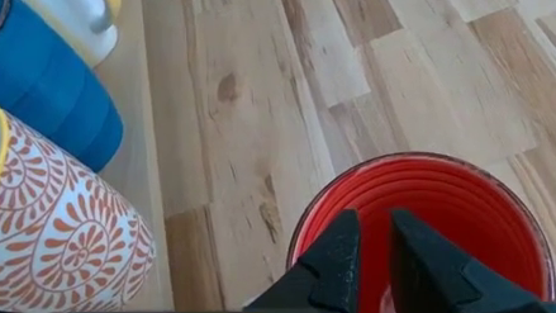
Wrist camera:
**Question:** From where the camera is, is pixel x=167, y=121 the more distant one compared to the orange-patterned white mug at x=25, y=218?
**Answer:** yep

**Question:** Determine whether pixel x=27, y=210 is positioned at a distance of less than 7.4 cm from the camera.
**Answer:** nope

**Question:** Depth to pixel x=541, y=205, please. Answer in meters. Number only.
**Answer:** 0.219

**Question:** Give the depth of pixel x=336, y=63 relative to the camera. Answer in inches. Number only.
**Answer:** 12.9

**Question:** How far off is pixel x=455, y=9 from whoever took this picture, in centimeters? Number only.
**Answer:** 31.1

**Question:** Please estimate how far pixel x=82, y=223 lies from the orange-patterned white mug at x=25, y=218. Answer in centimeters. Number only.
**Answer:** 2.7

